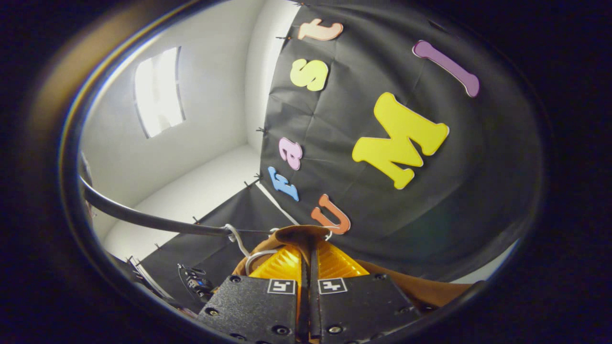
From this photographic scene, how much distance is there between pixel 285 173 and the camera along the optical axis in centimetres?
111.1

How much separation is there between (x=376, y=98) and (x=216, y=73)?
1.889m

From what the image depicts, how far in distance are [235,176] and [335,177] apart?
72.53 inches

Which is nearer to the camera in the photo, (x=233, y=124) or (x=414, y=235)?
(x=414, y=235)

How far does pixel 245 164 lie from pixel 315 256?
2406mm

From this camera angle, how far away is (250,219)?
4.107ft

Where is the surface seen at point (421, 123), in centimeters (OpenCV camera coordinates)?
(39.4, -20.4, 39.3)

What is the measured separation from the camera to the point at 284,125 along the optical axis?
3.078 feet

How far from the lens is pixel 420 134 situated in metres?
0.414

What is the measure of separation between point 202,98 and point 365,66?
1889mm

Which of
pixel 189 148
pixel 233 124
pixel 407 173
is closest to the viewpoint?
pixel 407 173

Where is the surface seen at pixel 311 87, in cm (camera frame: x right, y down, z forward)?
(1.9, -51.2, 67.0)

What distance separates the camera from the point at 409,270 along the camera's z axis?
1.980ft

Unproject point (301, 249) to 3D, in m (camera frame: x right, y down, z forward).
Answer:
(-0.005, 0.070, 0.115)

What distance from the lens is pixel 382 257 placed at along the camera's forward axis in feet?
2.325

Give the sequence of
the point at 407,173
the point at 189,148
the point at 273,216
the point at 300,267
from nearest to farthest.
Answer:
the point at 300,267
the point at 407,173
the point at 273,216
the point at 189,148

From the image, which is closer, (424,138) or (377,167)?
(424,138)

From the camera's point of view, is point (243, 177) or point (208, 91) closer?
point (208, 91)

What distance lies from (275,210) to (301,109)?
955 millimetres

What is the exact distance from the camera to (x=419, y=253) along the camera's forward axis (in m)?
0.536

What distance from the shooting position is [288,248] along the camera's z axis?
0.396ft

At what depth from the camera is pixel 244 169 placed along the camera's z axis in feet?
7.271

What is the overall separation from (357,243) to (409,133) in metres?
0.741
